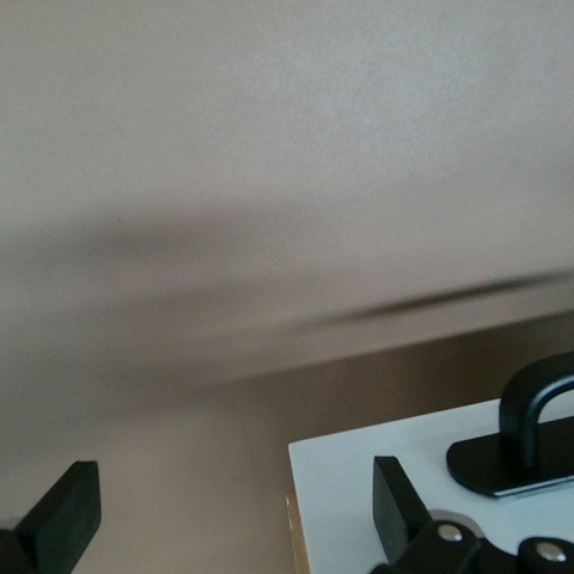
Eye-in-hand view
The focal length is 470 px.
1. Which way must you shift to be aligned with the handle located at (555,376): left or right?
right
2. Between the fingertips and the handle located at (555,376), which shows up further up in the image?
the handle located at (555,376)
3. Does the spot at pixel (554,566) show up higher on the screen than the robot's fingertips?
no
